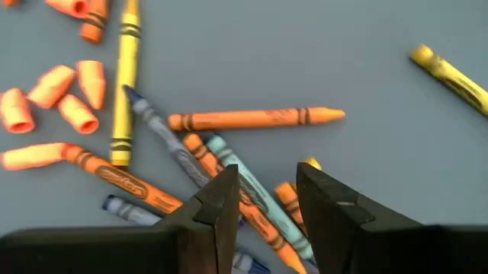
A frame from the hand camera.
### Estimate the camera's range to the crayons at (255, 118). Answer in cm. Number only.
12.9

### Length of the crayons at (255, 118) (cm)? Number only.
9.4

